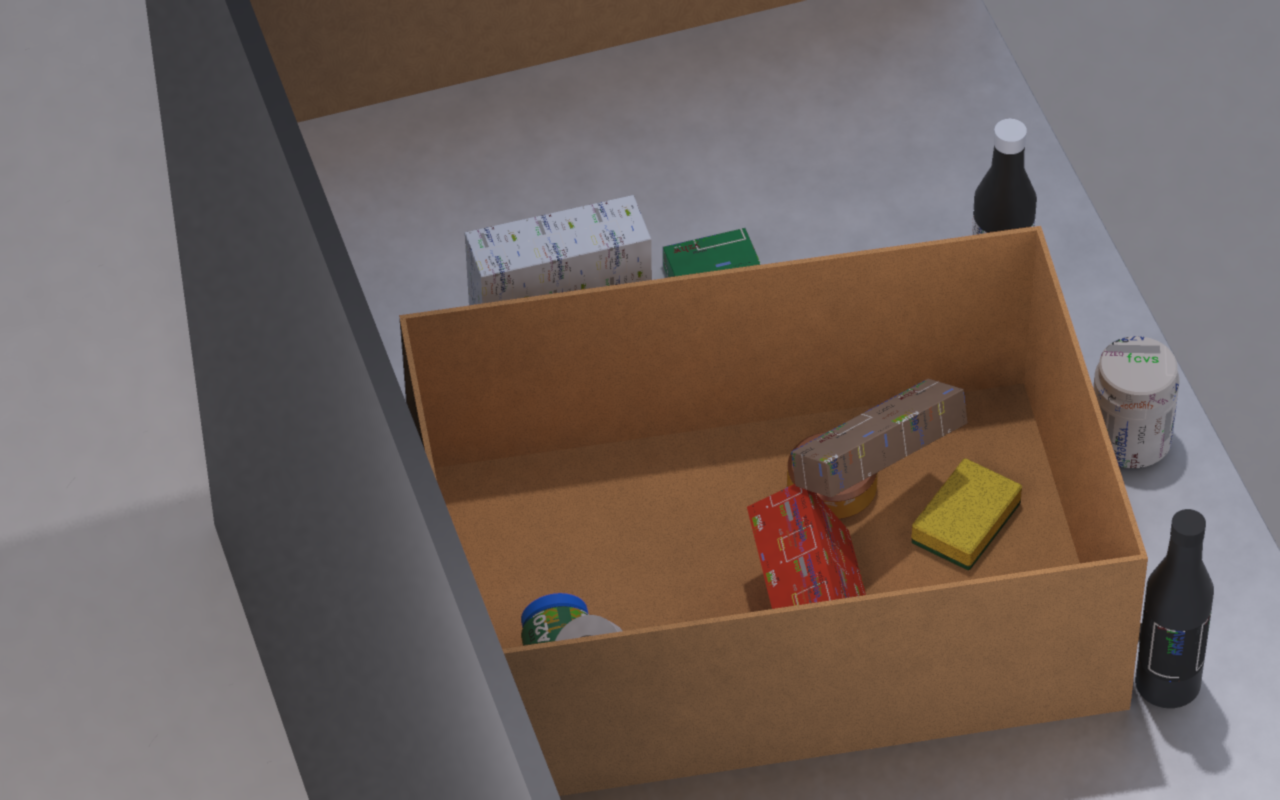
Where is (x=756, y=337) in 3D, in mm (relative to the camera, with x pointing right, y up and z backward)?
(109, 58, -4193)

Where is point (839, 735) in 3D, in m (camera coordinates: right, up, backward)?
(0.178, -0.300, -4.014)

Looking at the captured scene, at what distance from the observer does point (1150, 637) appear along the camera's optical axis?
4.003 metres

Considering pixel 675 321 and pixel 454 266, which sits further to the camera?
pixel 454 266

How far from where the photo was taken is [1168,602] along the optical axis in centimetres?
395.6

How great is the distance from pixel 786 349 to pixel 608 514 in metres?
0.228

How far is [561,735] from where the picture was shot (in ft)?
12.925

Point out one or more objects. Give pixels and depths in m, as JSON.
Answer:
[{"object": "jar", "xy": [1138, 398], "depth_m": 4.168}, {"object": "bottle", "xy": [1176, 618], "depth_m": 3.963}]

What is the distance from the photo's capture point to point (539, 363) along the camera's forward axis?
416.6 cm

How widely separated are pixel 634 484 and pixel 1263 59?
1.531 meters

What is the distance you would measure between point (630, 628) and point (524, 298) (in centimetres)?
31.9

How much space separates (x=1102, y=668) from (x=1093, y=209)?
2.062 ft

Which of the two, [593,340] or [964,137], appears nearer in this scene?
[593,340]

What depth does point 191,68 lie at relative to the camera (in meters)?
4.165

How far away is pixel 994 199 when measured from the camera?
4.261 m

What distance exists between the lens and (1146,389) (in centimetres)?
416.6

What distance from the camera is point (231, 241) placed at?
4198 millimetres
